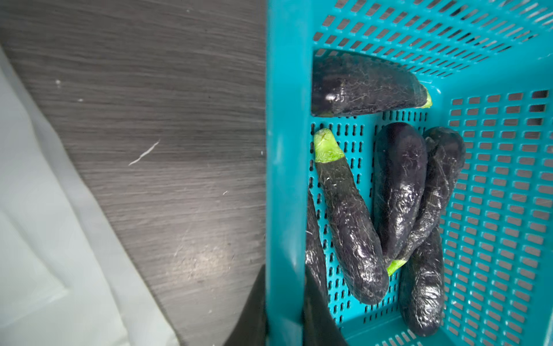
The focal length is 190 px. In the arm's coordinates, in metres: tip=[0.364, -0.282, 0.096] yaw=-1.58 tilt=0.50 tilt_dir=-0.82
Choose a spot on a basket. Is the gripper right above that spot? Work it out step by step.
Basket: at (475, 48)
Going straight down, the gripper lands at: (248, 217)
Gap right in the picture ≈ 0.157 m
Gap up in the picture ≈ 0.123 m
Picture right, in the arm's axes = (cos(yaw), sin(yaw)) = (cos(-1.58), sin(-1.58)) = (-0.009, -1.000)
Picture up, in the arm's axes = (-sin(yaw), cos(yaw)) = (1.000, -0.009)
Move = gap right * picture right + gap up * picture up = 0.157 * (-0.009, -1.000) + 0.123 * (1.000, -0.009) = (0.122, -0.158) m
Target = tip + move = (0.364, -0.282) + (0.122, -0.158) = (0.486, -0.440) m
Distance to move = sqrt(0.122^2 + (-0.158)^2) = 0.200 m
Lined up (within 0.02 m)? 0.200 >= 0.02, so no
